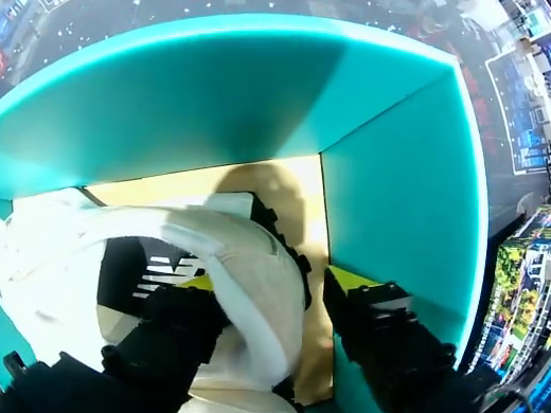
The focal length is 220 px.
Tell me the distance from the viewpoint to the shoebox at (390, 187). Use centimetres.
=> 9.7 cm.
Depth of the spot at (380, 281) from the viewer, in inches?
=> 4.4 in.
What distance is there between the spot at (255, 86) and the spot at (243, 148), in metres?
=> 0.069 m.
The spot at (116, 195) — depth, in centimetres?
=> 15.0 cm.
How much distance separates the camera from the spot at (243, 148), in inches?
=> 5.0 in.
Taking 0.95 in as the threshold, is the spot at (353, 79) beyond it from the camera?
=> Yes.
